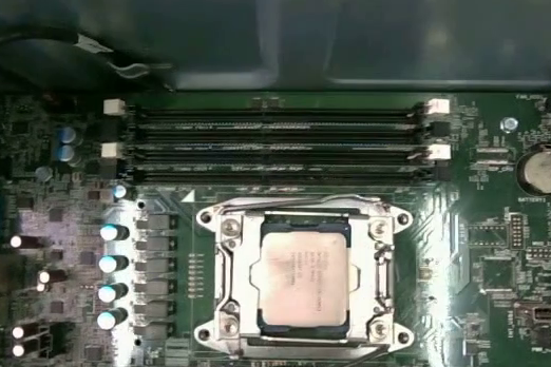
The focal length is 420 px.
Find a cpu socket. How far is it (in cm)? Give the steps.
Location: (306, 263)
Edges: (215, 276), (392, 276)
Span in pixels = 392 - 215 = 177 px
Actual span ~ 8.2 cm
Depth = focal length * actual span / span in pixels = 420 * 8.2 / 177 = 19.5 cm
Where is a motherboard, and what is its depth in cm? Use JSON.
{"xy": [201, 240], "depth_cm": 20.2}
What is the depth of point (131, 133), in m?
0.195
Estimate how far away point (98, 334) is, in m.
0.200
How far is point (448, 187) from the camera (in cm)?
20.1
